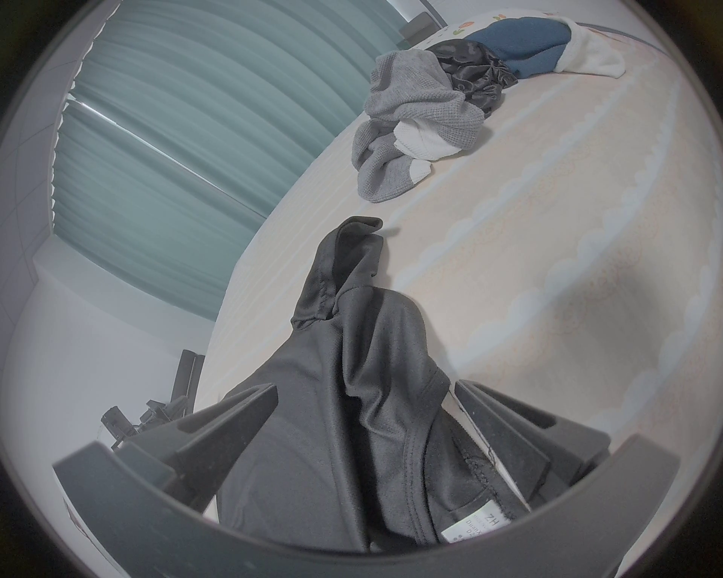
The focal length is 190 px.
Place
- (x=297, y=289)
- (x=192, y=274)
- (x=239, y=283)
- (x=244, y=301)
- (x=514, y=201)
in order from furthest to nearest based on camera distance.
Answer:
(x=192, y=274), (x=239, y=283), (x=244, y=301), (x=297, y=289), (x=514, y=201)

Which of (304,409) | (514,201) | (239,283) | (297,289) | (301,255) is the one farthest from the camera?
(239,283)

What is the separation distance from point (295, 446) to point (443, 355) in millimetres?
168

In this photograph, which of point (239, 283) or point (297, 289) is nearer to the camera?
point (297, 289)

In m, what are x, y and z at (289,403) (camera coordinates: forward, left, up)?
(0.186, 0.078, -0.124)

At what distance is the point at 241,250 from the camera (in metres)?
1.512

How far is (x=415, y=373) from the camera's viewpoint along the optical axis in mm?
104

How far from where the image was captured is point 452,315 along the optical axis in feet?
0.387

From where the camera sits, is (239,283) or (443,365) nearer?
(443,365)

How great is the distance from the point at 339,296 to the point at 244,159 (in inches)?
56.83

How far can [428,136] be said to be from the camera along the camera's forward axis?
17.4cm

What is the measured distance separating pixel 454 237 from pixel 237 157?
1499 millimetres

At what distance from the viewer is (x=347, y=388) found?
12.4cm

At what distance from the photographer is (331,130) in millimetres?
1028

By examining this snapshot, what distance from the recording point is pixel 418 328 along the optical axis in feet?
0.392

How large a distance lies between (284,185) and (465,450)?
1541 mm

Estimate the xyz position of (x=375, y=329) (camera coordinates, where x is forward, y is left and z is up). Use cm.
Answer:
(13.4, -1.0, -2.7)

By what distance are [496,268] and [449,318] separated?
1.75 inches

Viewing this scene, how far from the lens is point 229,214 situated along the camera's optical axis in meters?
1.266

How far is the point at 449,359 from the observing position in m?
0.108

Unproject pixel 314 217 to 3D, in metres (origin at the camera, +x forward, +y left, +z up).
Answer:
(0.390, 0.097, 0.152)

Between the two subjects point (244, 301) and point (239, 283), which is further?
point (239, 283)

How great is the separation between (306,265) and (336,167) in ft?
1.152
